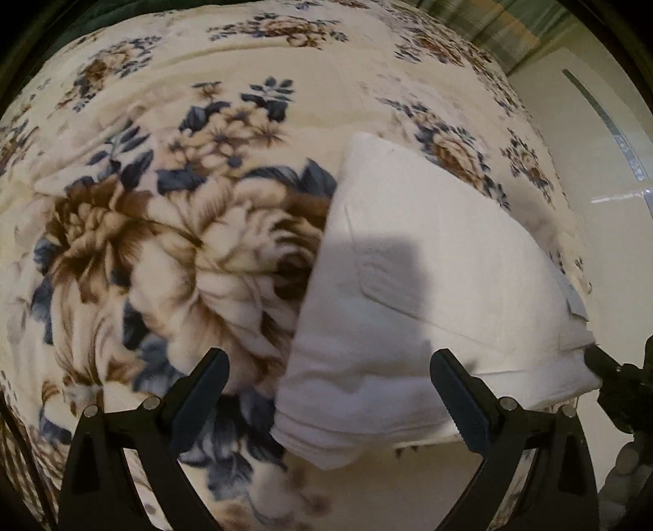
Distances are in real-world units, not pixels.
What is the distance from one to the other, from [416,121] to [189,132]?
297 mm

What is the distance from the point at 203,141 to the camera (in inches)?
7.56

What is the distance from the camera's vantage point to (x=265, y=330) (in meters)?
0.171

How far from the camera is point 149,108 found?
18.0 centimetres

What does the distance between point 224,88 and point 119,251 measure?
21.4 centimetres

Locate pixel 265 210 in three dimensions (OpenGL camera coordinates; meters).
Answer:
(-0.049, 0.052, -0.192)

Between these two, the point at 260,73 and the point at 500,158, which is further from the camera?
the point at 500,158

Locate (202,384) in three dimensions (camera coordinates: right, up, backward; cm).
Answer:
(-4.6, -4.0, -7.9)

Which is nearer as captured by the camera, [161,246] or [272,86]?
[161,246]

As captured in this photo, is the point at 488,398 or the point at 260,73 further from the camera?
the point at 260,73

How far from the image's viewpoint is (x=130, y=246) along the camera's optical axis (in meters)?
0.149

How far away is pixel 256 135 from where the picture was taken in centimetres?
21.0

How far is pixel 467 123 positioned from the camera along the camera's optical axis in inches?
13.85

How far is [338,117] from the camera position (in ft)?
0.814

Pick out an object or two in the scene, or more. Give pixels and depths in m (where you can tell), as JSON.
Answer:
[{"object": "pale floor", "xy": [592, 163]}, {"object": "floral blanket", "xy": [143, 245], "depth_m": 0.152}]

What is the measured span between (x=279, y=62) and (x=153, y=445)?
0.401 metres

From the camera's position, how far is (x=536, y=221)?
13.87 inches

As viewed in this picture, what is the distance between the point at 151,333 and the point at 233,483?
0.129 meters
